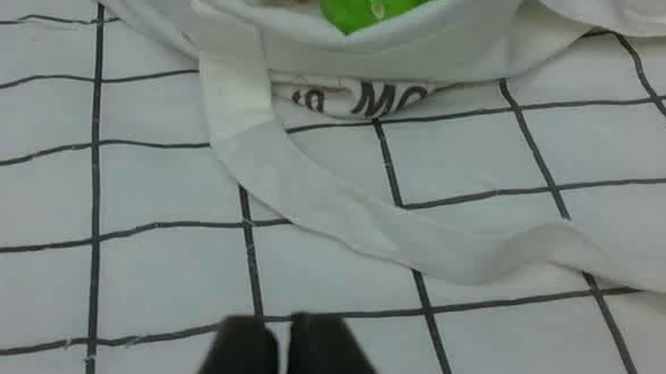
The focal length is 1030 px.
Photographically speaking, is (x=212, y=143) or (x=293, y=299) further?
(x=212, y=143)

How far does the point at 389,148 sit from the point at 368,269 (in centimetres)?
5.1

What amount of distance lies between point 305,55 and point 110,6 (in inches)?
4.06

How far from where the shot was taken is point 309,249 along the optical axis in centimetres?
30.6

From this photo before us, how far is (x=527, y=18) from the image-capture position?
1.178 ft

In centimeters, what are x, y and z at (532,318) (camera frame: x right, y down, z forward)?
(5.4, 3.6, 29.0)

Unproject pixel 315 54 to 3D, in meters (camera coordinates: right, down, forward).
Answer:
(-0.005, -0.041, 0.315)

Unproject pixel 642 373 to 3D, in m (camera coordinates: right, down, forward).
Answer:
(0.080, 0.048, 0.278)

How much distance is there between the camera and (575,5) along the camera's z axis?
0.358 meters

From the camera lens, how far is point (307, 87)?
1.103 ft

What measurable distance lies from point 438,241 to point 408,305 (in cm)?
2.0

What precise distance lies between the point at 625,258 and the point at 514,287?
32 mm

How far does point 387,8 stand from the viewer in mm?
316

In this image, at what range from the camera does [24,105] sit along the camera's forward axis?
352 millimetres

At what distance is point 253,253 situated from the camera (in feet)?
1.001

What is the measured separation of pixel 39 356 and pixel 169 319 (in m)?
0.036

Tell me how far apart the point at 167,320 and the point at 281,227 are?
0.153 ft

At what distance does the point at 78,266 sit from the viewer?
301 millimetres

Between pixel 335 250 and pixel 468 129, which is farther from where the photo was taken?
pixel 468 129

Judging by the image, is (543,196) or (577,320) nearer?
(577,320)

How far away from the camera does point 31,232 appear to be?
0.310 m
